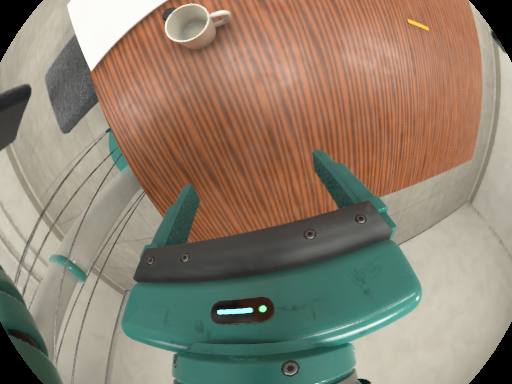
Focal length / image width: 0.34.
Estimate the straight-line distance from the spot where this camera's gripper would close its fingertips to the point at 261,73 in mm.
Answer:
286

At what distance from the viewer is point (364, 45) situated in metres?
0.253

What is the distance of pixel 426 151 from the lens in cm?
41.9

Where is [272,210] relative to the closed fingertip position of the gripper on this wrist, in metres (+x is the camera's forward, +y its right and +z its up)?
(0.375, 0.054, -0.070)

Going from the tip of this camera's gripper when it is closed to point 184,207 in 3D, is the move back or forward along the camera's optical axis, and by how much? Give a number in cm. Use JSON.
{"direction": "back", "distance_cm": 2.3}

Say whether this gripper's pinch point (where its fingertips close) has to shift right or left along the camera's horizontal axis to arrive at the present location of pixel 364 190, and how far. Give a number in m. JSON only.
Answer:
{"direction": "right", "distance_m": 0.064}

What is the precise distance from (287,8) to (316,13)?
6.7 centimetres

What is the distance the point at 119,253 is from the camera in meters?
1.889

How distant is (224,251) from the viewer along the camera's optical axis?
62 millimetres

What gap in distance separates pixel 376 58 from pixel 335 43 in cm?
12.5

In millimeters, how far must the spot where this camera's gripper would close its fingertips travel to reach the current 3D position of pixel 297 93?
294

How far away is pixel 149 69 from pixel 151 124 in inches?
5.48

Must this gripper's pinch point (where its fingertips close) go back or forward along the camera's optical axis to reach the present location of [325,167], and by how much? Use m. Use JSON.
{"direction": "back", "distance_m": 0.037}

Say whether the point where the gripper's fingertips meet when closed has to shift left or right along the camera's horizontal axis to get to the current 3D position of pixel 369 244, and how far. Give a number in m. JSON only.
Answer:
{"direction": "right", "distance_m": 0.042}

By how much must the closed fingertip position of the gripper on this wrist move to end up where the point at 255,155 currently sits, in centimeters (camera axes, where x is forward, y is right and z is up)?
(26.9, 0.2, 7.7)

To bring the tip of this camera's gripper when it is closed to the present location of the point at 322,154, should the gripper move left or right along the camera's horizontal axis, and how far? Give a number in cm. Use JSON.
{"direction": "right", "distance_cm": 5.6}

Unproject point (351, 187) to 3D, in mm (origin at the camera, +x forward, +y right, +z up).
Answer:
(89, 55, 3)

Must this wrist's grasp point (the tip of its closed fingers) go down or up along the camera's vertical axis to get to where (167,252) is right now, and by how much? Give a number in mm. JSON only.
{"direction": "down", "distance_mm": 41}

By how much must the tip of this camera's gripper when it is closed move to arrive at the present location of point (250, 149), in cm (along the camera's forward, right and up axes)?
(25.9, -1.0, 9.0)

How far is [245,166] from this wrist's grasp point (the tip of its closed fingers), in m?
0.291
